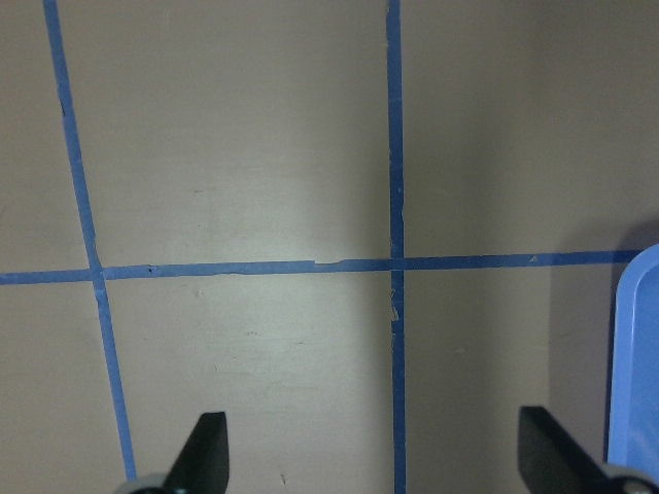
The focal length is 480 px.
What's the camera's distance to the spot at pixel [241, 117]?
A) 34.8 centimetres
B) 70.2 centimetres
A
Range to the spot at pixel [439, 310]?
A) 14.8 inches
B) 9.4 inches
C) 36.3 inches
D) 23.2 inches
A
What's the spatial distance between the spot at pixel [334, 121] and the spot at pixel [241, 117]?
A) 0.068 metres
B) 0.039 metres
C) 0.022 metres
A
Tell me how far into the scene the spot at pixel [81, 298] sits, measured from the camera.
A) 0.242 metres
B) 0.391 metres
B
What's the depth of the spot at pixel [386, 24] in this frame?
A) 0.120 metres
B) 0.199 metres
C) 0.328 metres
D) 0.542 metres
C
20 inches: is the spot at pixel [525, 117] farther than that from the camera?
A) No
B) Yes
A
